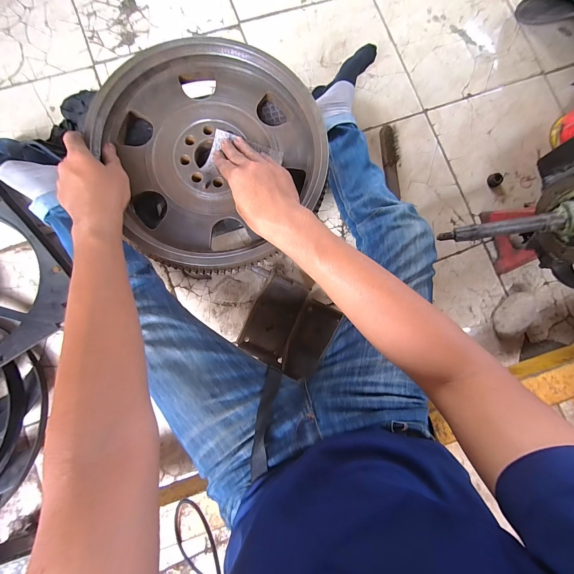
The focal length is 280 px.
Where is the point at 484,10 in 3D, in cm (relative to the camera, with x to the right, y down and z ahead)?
(57.3, -80.5, 80.6)

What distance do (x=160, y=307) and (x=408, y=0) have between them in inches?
42.26

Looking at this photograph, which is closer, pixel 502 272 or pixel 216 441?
pixel 216 441

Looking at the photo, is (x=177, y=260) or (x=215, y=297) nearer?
(x=177, y=260)

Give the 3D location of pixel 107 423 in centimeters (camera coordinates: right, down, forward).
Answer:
(-13.5, 10.3, 20.8)

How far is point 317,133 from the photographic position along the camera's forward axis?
0.376 meters

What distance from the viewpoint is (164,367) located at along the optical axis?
17.05 inches

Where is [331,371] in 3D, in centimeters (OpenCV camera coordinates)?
(7.2, 13.8, 45.2)

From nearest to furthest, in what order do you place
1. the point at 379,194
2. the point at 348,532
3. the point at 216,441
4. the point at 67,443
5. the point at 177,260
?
the point at 67,443 → the point at 348,532 → the point at 177,260 → the point at 216,441 → the point at 379,194

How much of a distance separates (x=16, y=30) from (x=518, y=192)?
4.536 ft

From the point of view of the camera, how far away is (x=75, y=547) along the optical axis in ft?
0.527

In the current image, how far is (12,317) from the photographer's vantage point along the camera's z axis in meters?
0.664

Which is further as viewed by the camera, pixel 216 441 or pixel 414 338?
pixel 216 441

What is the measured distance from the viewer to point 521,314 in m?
0.672

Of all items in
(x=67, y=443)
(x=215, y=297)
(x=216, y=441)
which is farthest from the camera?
(x=215, y=297)

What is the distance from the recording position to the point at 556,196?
45.5cm

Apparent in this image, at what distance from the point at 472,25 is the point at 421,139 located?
39.1 centimetres

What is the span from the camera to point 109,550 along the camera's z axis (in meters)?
0.164

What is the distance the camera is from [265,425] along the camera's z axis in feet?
1.292

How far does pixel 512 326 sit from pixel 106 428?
32.83 inches

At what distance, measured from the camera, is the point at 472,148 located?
77.0cm

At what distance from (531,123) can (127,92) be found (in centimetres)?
102.8

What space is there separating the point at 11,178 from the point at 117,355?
0.596m
